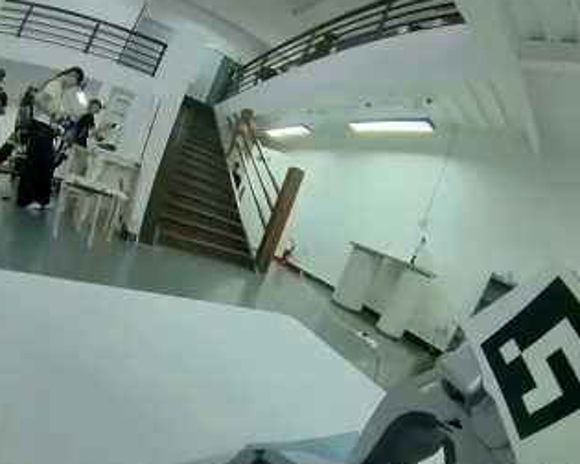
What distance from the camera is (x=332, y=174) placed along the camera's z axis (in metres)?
4.343

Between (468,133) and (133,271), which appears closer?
(133,271)

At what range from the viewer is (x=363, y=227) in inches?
146.43

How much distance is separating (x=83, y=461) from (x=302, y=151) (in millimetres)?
5034

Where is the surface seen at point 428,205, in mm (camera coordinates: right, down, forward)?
(1614, -363, 3242)

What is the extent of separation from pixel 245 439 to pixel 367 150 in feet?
13.943

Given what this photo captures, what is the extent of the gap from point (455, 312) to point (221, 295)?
235.5 cm

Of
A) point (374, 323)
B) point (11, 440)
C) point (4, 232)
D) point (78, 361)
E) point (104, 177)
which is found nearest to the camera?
point (11, 440)

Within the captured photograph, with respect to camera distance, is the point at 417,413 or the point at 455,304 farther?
the point at 455,304

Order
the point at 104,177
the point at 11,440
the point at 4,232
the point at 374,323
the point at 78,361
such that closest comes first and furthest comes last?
the point at 11,440 < the point at 78,361 < the point at 4,232 < the point at 104,177 < the point at 374,323

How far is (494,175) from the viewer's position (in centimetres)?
283.1

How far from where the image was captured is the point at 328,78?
143.59 inches

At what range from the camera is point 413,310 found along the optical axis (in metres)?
2.657

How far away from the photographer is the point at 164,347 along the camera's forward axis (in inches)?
11.71

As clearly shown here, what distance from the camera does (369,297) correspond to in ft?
10.633

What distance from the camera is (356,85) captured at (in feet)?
11.116

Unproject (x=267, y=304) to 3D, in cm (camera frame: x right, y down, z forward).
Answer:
(-17.4, 57.8, 217.2)

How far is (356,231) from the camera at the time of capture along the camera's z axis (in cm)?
377.3

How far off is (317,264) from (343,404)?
12.265 ft

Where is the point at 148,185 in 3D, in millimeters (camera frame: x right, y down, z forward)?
(-1307, -493, 2480)

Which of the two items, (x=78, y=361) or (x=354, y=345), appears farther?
(x=354, y=345)

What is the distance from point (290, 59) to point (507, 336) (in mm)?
5710

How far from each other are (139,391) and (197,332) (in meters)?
0.165
